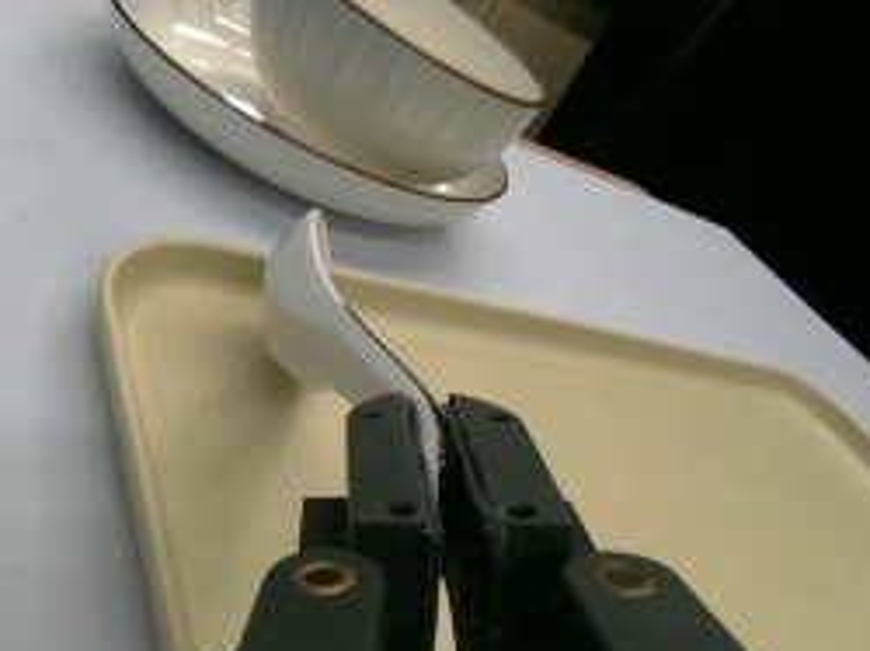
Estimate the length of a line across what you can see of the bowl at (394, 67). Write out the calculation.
Actual size ≈ 10.3 cm
Edge pixels: (269, 92), (541, 92)
Size in pixels = 541 − 269 = 272 px
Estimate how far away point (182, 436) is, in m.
0.17
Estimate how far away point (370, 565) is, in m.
0.07
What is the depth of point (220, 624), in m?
0.14
